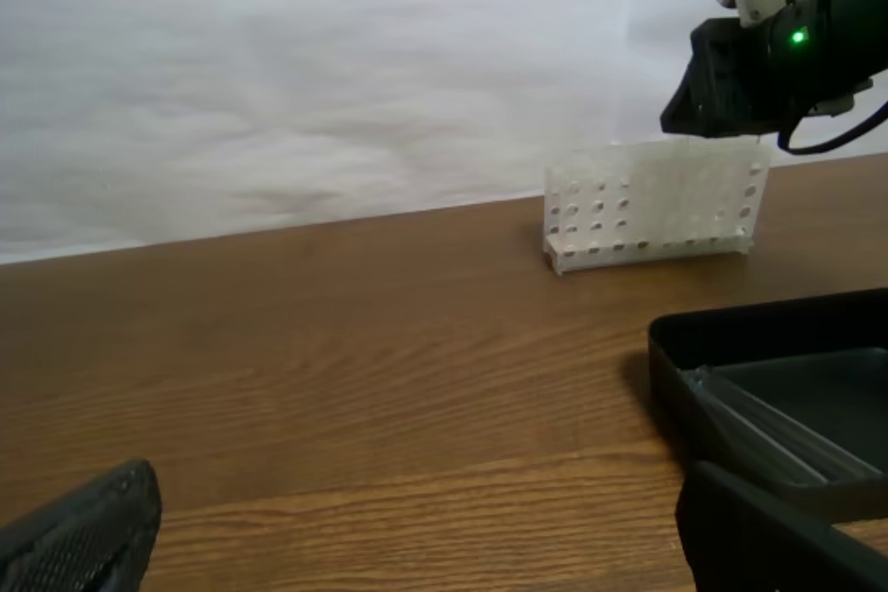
(1) How far must I push the gripper forward so the fingertips line up with the black rectangular plastic tray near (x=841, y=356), in cm?
Solution: 23.3 centimeters.
(2) If I wanted my jaws lined up with the black rectangular plastic tray, how far would I slide sideways, in cm?
Solution: 27.5 centimeters right.
